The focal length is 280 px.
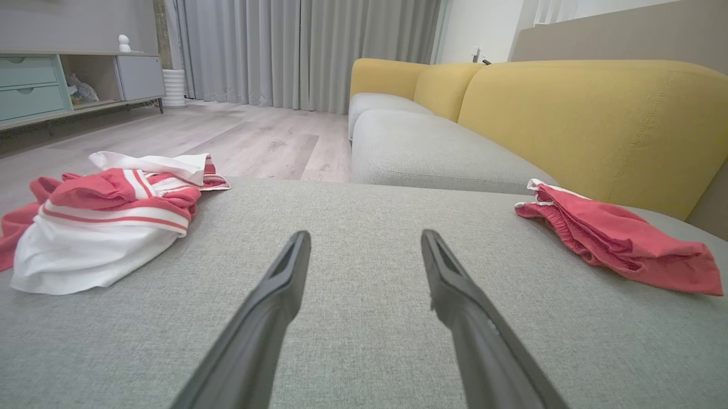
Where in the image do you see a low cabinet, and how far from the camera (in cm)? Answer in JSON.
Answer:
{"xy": [57, 85], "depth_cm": 150.6}

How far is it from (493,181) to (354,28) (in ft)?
11.008

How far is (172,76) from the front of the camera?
105.06 inches

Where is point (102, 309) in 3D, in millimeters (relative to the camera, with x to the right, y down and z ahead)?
(-195, 69, 198)

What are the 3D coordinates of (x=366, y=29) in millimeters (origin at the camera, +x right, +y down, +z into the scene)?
(27, -2235, 3261)

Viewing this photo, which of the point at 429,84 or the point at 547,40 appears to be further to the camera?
the point at 429,84

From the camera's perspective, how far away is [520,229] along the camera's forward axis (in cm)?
36.0

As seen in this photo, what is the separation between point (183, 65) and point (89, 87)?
5.566 feet

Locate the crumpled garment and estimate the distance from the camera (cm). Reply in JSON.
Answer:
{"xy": [103, 227], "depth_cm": 22.5}

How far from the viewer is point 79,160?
4.556ft

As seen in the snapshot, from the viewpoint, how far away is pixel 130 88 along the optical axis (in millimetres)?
2082

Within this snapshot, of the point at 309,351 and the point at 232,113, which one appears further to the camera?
the point at 232,113

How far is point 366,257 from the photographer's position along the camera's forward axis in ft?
0.907

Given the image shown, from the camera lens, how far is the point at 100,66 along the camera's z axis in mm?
1926

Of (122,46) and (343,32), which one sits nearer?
(122,46)

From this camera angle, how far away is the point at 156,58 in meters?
2.317

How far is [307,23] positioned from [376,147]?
3199 millimetres

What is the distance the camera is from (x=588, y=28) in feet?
3.745

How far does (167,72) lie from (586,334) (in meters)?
3.515
